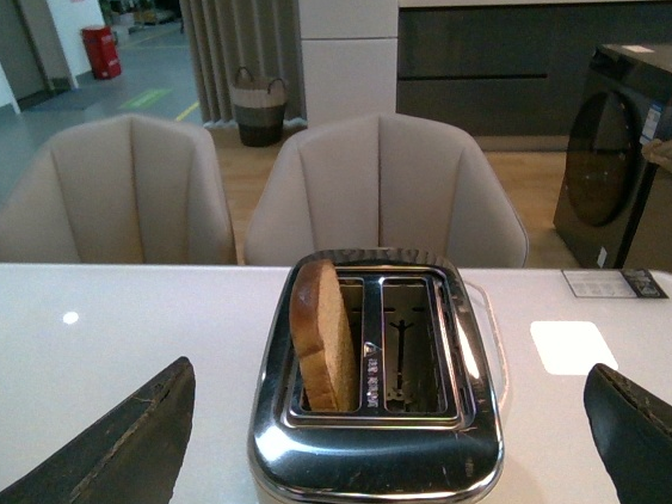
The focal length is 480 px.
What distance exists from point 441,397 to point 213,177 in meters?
0.71

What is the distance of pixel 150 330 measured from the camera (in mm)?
652

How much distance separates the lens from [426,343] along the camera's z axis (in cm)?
38.4

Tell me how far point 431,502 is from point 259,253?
2.042ft

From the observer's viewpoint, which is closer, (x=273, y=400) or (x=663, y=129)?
(x=273, y=400)

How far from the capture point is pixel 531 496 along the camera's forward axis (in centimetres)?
42.1

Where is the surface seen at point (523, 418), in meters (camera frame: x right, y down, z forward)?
(0.202, 0.179, 0.497)

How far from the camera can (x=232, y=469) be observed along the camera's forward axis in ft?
1.51

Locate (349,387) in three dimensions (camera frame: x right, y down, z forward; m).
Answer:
(0.009, 0.093, 0.322)

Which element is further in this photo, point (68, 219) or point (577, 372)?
point (68, 219)

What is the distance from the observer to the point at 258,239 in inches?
32.33

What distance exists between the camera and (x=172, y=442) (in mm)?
88

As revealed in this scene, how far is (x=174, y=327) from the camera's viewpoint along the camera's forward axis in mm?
656

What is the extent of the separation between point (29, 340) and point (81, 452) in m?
0.69

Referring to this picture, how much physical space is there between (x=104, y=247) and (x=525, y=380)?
0.85m

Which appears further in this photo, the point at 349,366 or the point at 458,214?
the point at 458,214

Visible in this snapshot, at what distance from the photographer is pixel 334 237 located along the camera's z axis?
0.90 metres

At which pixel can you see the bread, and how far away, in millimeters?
(320,337), 290 millimeters
